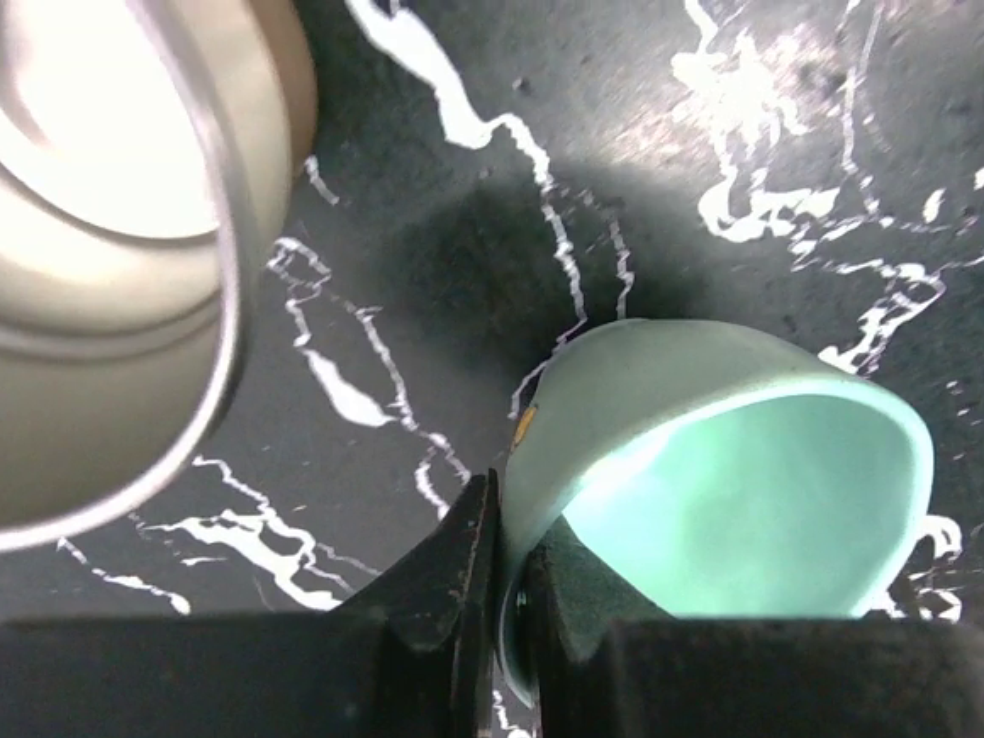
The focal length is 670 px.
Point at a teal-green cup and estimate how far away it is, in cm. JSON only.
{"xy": [749, 482], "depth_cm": 16.3}
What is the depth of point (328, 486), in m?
0.180
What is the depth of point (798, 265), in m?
0.158
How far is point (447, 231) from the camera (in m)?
0.144
